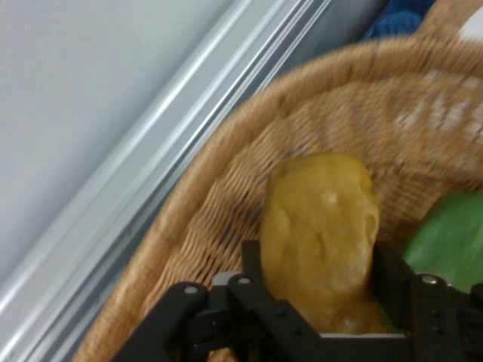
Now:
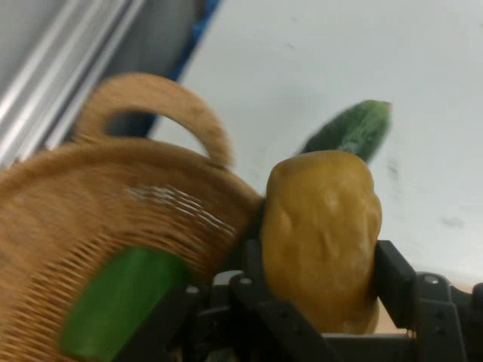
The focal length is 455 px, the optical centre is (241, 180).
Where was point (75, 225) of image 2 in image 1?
[368, 151]
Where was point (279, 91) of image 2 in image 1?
out of view
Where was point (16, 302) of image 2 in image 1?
hidden
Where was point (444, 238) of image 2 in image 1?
out of view
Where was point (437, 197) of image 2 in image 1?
out of view
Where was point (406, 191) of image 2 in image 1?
out of view
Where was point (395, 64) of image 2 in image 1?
out of view
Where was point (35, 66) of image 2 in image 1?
out of view
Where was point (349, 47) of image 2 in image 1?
out of view
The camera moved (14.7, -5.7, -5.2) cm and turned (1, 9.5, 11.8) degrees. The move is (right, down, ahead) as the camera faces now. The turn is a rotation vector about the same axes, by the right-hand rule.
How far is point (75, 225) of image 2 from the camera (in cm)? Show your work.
Match in image 1: (368, 151)
Lens distortion: small
Corrected for the turn = (368, 151) rotated by (-1, -9.5, -11.8) degrees = (283, 143)
Parallax in x = 283 - 75 = 208 px
Pixels from centre = 283 - 241 = 42 px
Depth = (focal length × move right - pixels from centre × move ahead) / parallax = (455 × 14.7 - 42 × (-5.2)) / 208 = (6688.5 - (-218.4)) / 208 = 6906.9 / 208 = 33.2 cm
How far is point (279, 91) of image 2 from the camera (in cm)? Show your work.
Match in image 1: out of view, so can't triangulate
Depth ≈ 42.8 cm
